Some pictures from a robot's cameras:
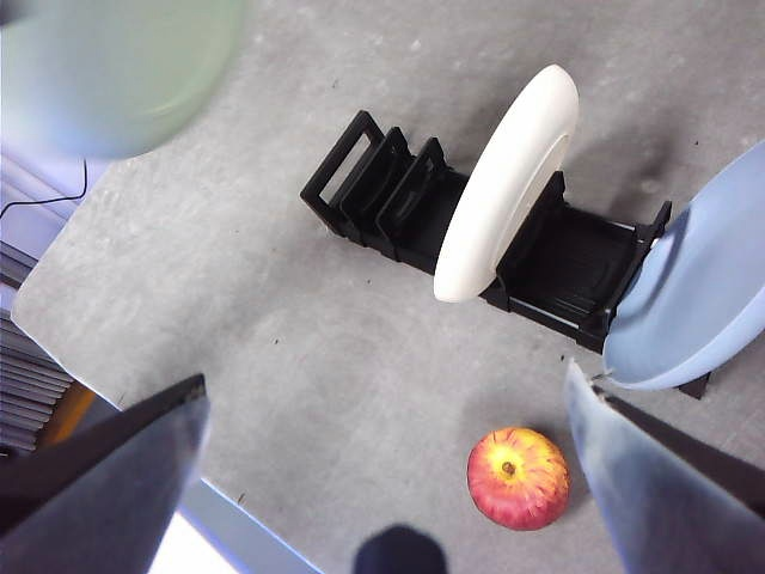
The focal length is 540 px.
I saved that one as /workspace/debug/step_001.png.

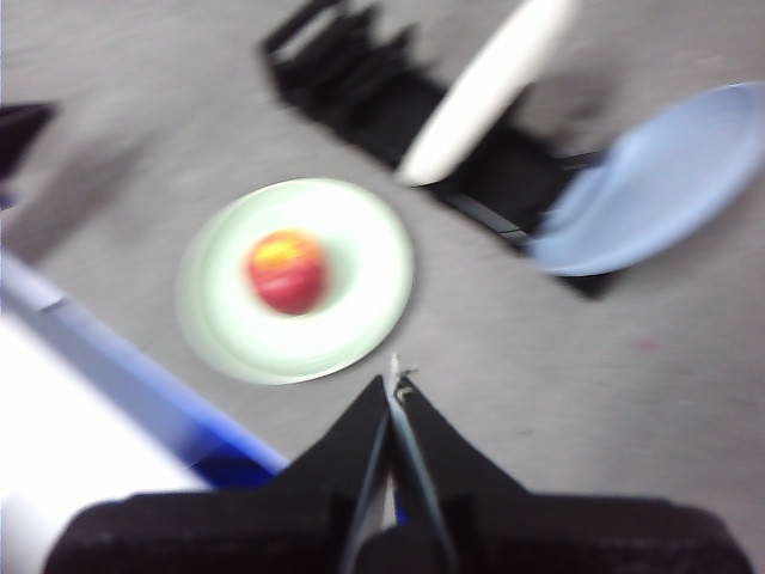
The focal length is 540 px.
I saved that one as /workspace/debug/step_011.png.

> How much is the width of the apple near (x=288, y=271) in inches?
2.6 inches
